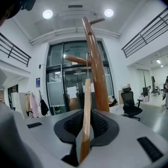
In camera coordinates, point 128,49 has a depth of 6.9 ft.
The estimated depth of point 51,69 from the camera is 8.1 ft.
In the real scene, point 73,84 and point 128,49 are separated by 13.6 ft, point to point.
